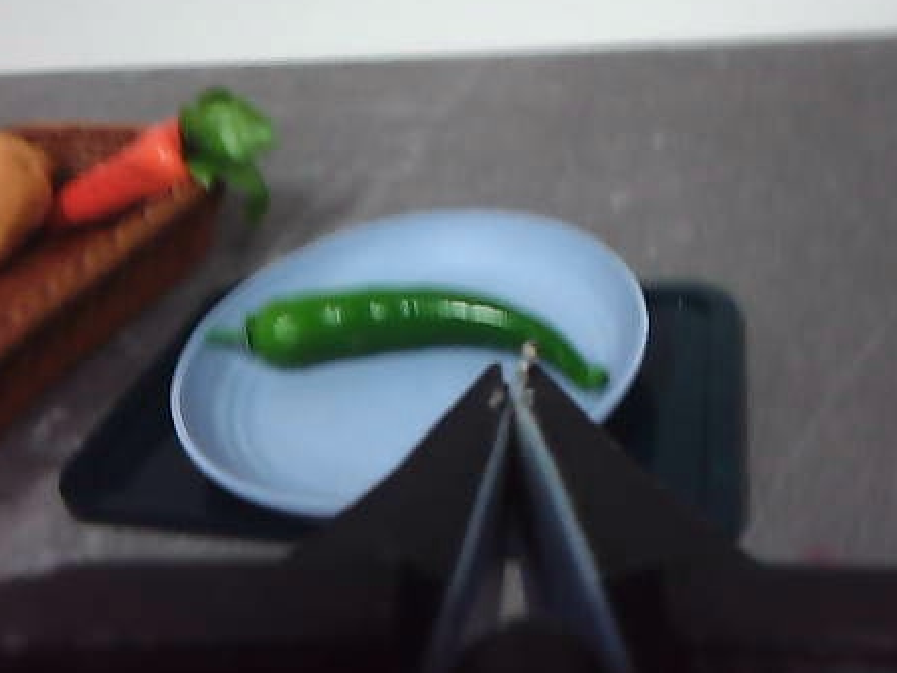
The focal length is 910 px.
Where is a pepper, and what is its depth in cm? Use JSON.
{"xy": [320, 326], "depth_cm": 39.8}
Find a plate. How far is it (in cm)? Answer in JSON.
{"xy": [297, 441], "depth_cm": 37.2}
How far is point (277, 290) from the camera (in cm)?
43.6
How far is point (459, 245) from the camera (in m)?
0.464
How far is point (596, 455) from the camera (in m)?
0.100
